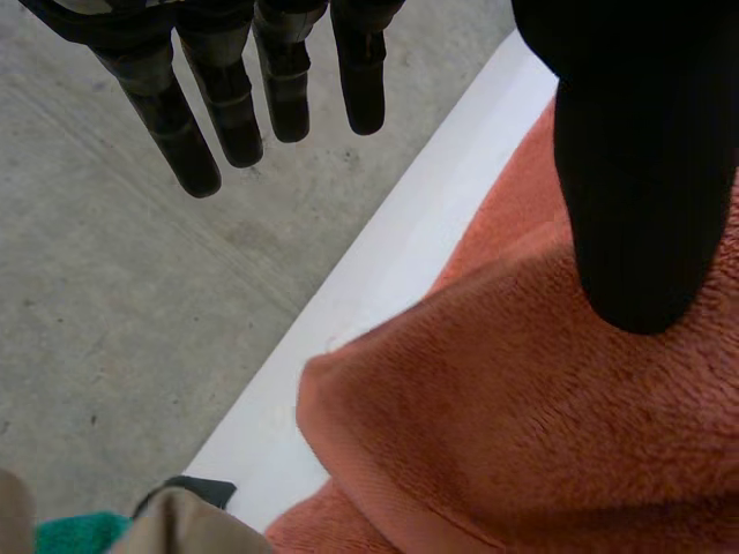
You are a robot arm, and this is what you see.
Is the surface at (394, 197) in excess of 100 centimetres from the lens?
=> no
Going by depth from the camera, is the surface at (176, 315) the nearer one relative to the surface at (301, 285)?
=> yes
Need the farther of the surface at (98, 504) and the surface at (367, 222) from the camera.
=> the surface at (367, 222)
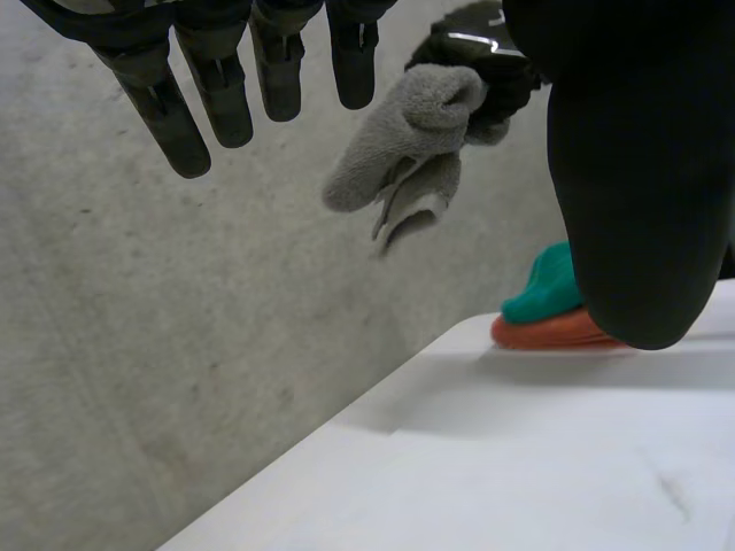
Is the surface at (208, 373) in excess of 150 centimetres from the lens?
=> no
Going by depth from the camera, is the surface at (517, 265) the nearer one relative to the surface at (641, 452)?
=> no
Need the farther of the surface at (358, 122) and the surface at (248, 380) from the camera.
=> the surface at (358, 122)
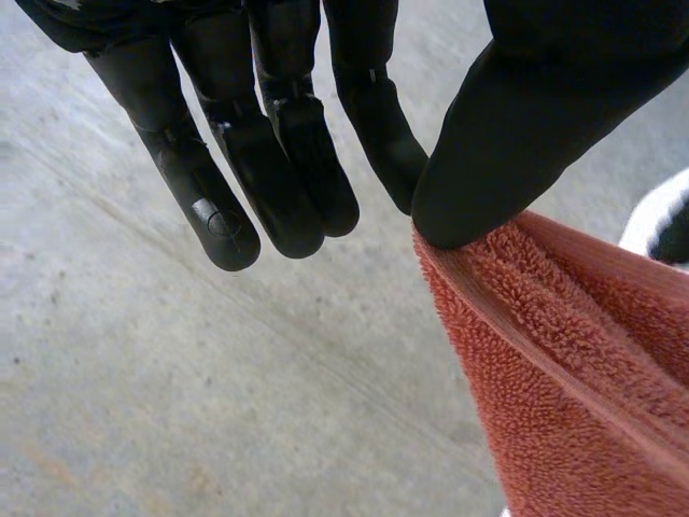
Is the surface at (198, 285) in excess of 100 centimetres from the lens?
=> no
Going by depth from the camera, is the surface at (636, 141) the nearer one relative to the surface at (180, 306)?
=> no
